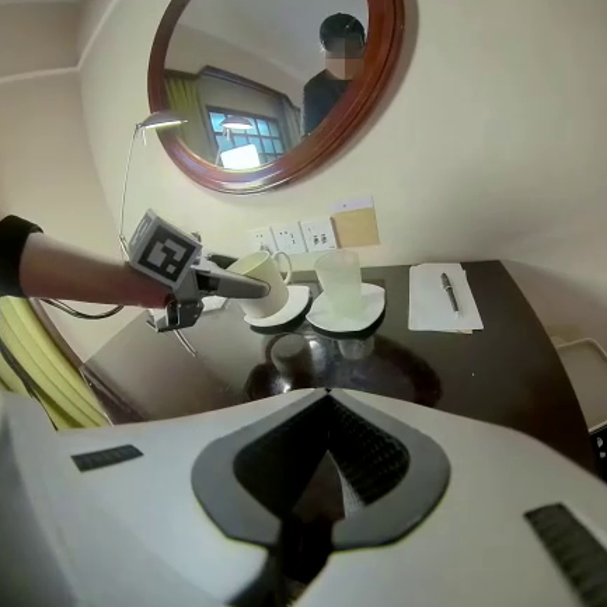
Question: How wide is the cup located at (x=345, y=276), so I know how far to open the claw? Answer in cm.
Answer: It's about 6.6 centimeters across.

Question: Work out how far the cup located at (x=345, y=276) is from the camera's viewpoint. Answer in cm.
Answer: Estimated at 32.7 centimeters.

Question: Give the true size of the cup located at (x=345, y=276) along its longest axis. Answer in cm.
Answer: My estimate is 11.3 centimeters.

